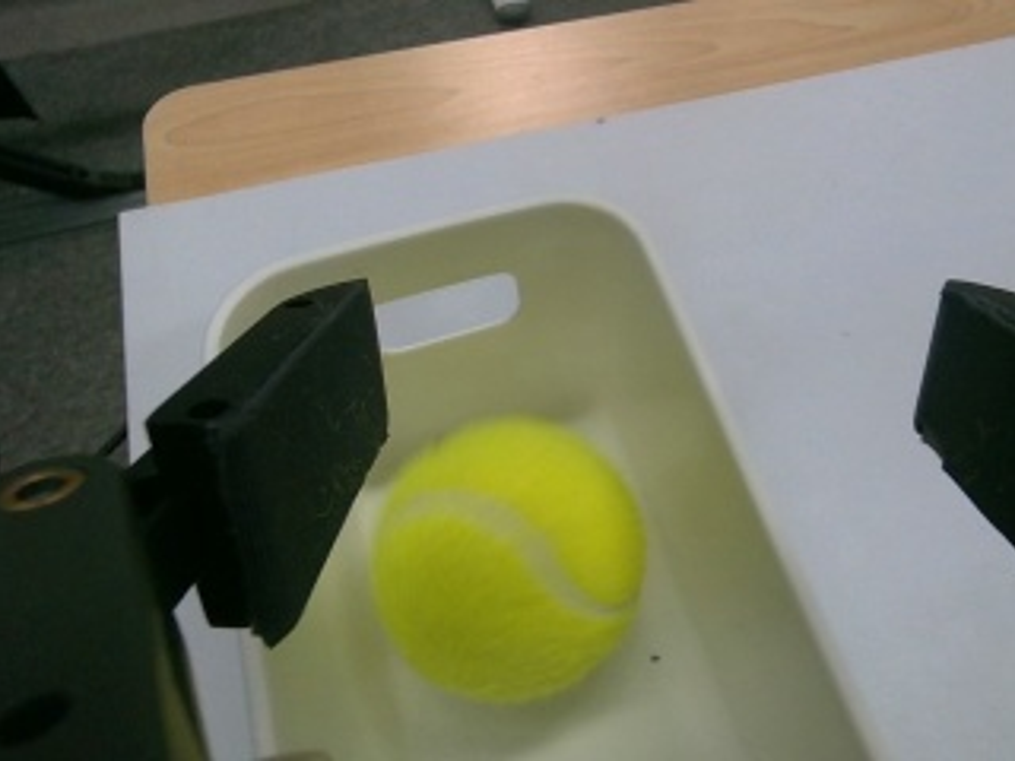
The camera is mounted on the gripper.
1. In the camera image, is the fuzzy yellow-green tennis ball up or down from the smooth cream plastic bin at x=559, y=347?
down
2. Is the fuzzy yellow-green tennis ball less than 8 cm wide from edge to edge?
yes
